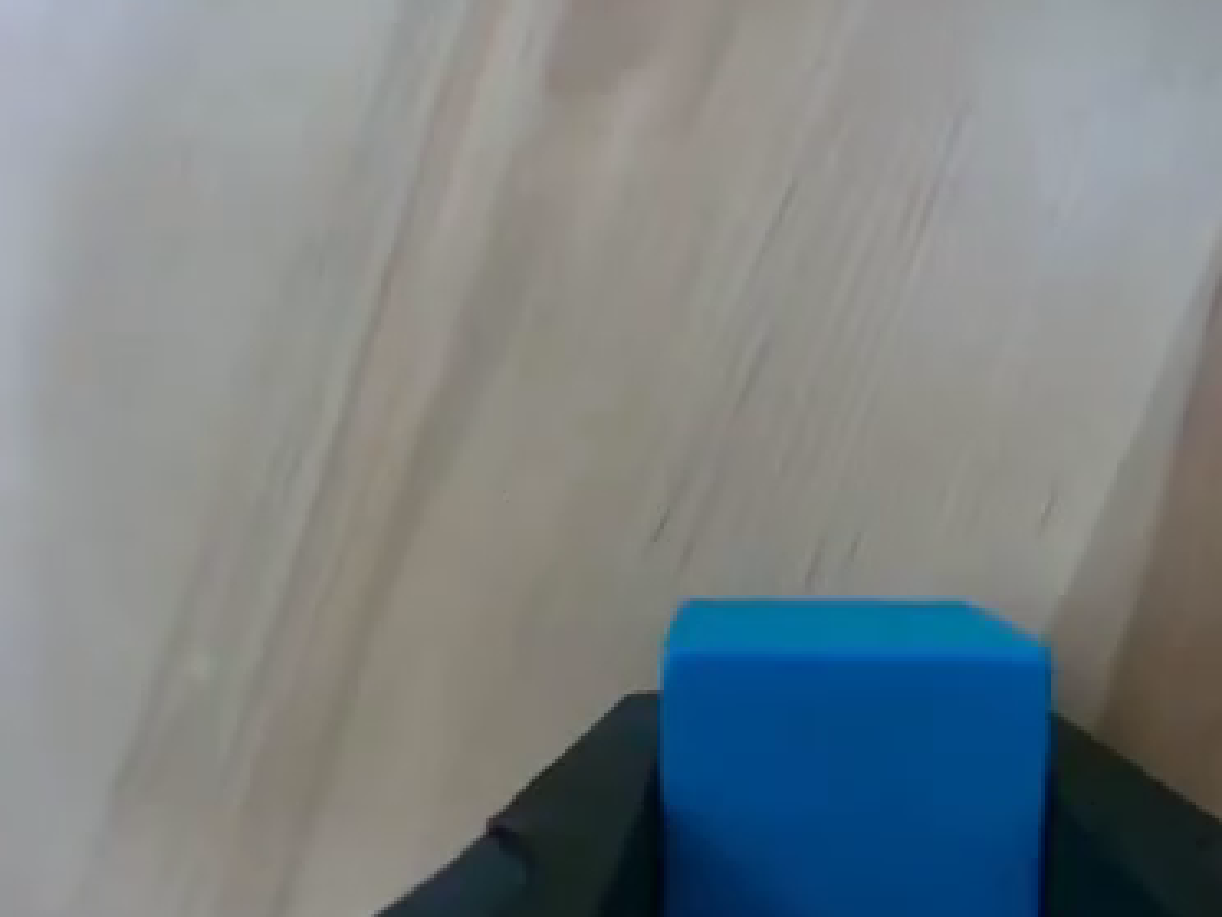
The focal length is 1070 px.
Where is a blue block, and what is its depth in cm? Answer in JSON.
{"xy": [859, 708], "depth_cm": 8.4}
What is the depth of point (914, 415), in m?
0.11
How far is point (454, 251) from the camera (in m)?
0.11
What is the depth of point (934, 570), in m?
0.11
